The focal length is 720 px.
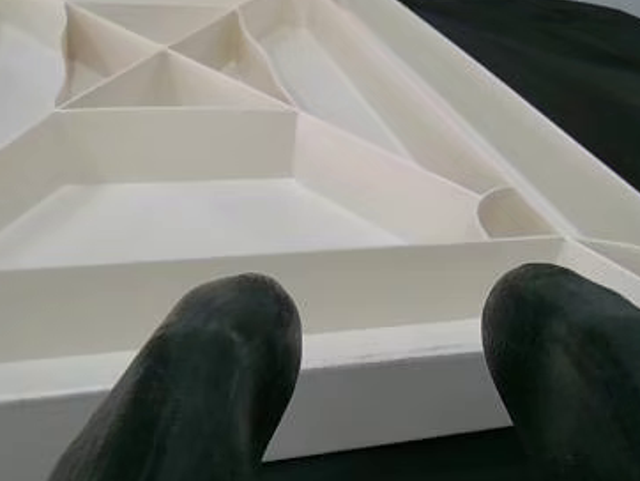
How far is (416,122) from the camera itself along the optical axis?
1.166 ft

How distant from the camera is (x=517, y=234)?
259 mm

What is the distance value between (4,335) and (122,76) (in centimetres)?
16.1

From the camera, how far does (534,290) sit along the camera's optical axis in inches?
3.47

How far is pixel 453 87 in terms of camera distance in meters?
0.391

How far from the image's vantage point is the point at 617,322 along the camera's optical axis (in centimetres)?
7.5

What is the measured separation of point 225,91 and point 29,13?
0.170 metres

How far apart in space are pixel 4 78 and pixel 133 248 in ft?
0.562

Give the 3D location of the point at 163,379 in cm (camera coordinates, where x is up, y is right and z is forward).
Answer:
(-1.3, -1.5, 6.9)

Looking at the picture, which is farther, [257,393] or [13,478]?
[13,478]

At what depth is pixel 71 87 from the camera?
14.35 inches

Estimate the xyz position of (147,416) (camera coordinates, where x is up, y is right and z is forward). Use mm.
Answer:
(-16, -15, 64)

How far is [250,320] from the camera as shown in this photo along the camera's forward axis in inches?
3.29

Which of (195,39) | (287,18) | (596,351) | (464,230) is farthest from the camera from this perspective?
(287,18)

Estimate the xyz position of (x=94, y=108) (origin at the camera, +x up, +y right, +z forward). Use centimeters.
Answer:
(5.2, -8.9, 28.7)

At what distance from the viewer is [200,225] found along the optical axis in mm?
284

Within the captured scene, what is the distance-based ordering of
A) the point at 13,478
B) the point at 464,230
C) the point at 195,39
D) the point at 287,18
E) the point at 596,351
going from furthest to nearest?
the point at 287,18, the point at 195,39, the point at 464,230, the point at 13,478, the point at 596,351

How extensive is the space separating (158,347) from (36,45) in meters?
0.395

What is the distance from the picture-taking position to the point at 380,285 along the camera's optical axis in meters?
0.229

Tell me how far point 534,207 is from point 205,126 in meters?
0.137

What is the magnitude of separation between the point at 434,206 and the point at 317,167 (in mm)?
60

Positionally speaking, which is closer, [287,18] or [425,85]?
[425,85]

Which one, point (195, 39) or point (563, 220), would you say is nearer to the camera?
point (563, 220)
